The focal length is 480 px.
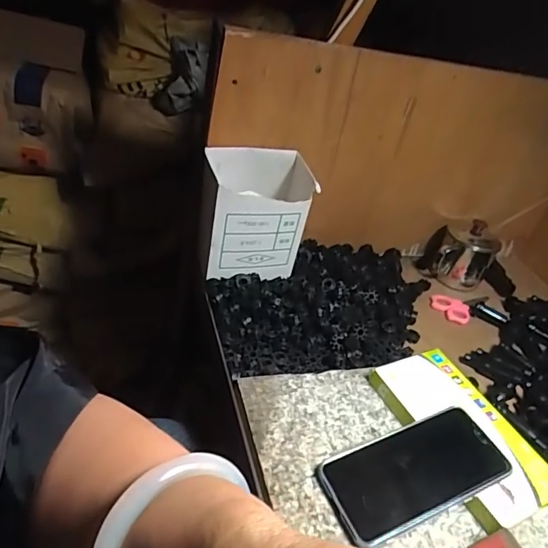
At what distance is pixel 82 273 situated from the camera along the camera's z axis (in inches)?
40.38

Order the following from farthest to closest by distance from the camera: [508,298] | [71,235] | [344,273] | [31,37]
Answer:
1. [71,235]
2. [31,37]
3. [508,298]
4. [344,273]

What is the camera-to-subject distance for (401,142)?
24.61 inches

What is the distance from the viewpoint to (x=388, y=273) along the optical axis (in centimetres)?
71.6

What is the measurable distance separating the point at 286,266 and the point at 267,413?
0.714 feet

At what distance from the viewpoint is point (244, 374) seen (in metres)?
0.49

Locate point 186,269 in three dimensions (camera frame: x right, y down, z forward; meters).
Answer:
(-0.180, -0.009, 0.976)

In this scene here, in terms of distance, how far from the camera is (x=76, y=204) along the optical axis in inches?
38.19

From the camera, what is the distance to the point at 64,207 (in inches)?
38.46

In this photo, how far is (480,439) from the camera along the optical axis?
1.411 feet

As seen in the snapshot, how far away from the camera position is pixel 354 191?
662 millimetres

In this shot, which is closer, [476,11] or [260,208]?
[260,208]

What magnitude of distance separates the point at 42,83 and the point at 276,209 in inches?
22.53

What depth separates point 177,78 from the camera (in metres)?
0.88

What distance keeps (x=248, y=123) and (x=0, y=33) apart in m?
0.58

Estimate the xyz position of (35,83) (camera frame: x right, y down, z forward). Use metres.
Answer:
(-0.413, -0.330, 0.823)

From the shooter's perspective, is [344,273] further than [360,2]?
Yes

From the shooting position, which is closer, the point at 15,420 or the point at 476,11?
the point at 15,420

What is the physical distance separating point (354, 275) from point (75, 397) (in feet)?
1.55

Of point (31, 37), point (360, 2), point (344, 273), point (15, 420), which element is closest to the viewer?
point (15, 420)

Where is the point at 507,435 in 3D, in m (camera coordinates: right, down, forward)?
(0.223, 0.154, 0.454)

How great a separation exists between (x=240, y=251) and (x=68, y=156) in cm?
52.6

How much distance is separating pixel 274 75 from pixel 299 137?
94 mm
